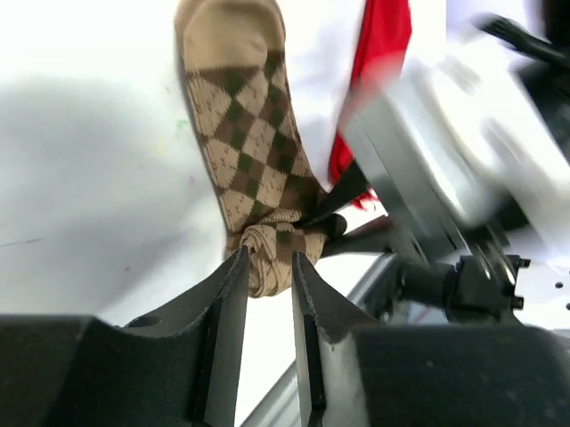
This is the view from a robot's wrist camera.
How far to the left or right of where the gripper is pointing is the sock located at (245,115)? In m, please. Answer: 0.019 m left
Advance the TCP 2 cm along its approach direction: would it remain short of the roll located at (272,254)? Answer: yes
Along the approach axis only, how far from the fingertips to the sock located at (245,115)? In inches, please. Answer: roughly 3.9 in
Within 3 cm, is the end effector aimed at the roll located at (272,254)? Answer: no
